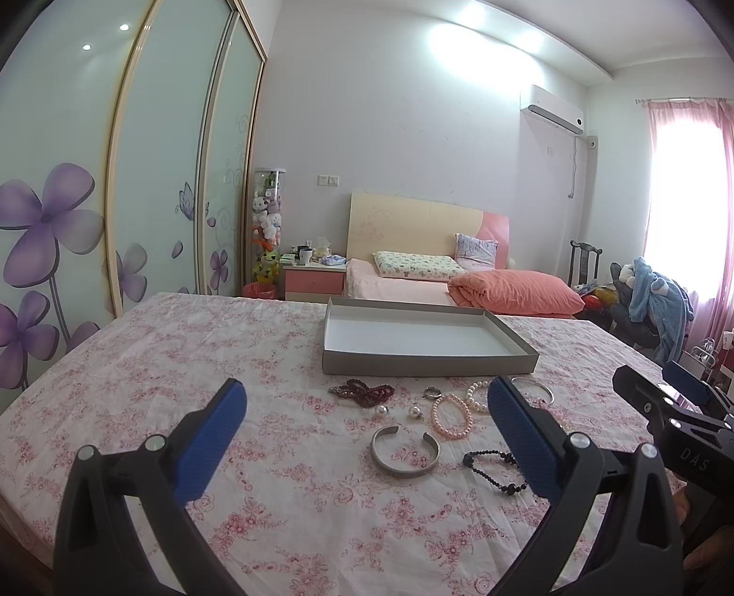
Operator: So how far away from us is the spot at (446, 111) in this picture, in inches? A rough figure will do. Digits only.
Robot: 84
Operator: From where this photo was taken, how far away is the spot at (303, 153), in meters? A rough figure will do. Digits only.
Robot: 2.15
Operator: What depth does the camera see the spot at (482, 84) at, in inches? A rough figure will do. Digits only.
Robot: 81
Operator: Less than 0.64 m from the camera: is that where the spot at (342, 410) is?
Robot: yes
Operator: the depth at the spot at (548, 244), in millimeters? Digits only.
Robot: 2659
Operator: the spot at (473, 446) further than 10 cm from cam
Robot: yes
